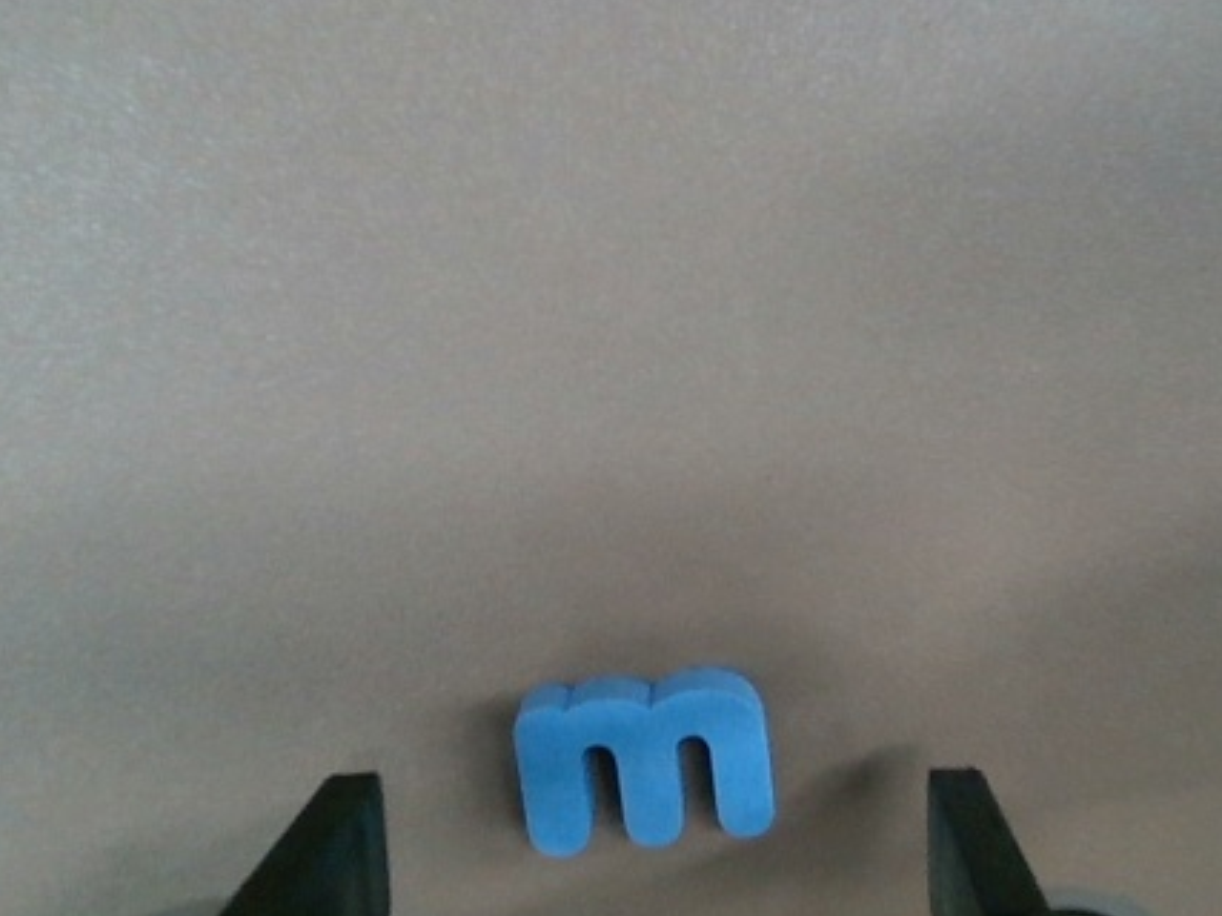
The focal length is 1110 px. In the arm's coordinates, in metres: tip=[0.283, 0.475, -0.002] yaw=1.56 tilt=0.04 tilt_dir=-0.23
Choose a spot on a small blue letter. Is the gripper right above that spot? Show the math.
Small blue letter: pixel (631, 719)
Going straight down, the gripper lands at: (657, 800)
Error right in the picture ~ -0.003 m
Error up in the picture ~ 0.014 m
Picture right, in the arm's axes = (cos(yaw), sin(yaw)) = (cos(1.56), sin(1.56)) = (0.011, 1.000)
Picture up, in the arm's axes = (-sin(yaw), cos(yaw)) = (-1.000, 0.011)
Move = error right * picture right + error up * picture up = -0.003 * (0.011, 1.000) + 0.014 * (-1.000, 0.011) = (-0.014, -0.003) m
Target = tip + move = (0.283, 0.475) + (-0.014, -0.003) = (0.269, 0.472) m
Distance to move = sqrt((-0.014)**2 + (-0.003)**2) = 0.014 m
Lined up (within 0.02 m)? 0.014 < 0.02, so yes
